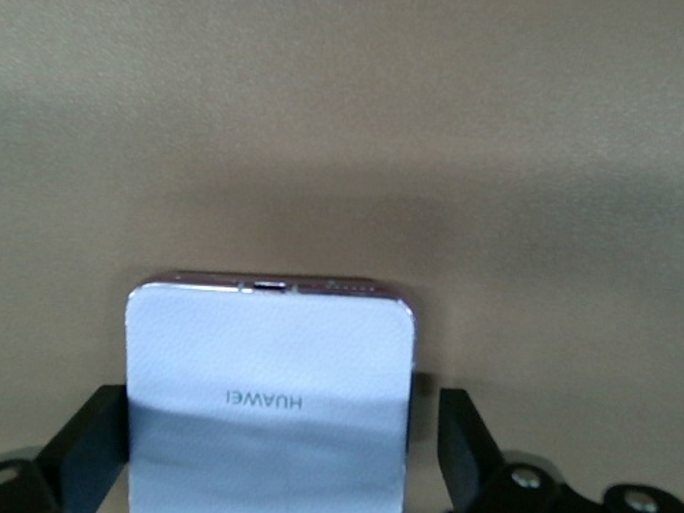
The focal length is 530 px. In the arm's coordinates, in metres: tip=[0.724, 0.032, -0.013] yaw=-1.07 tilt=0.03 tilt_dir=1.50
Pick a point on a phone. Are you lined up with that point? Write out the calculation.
Phone: at (267, 384)
Going straight down, the gripper lands at: (289, 402)
Gap right in the image ≈ -0.003 m
Gap up in the image ≈ 0.017 m
Image right, in the arm's axes = (cos(yaw), sin(yaw)) = (cos(-1.07), sin(-1.07)) = (0.480, -0.877)
Image up, in the arm's axes = (-sin(yaw), cos(yaw)) = (0.877, 0.480)
Move = gap right * image right + gap up * image up = -0.003 * (0.480, -0.877) + 0.017 * (0.877, 0.480) = (0.013, 0.011) m
New position = tip + move = (0.724, 0.032) + (0.013, 0.011) = (0.737, 0.043) m
Distance to move = sqrt(0.013^2 + 0.011^2) = 0.017 m
Lined up (within 0.02 m)? 0.017 < 0.02, so yes
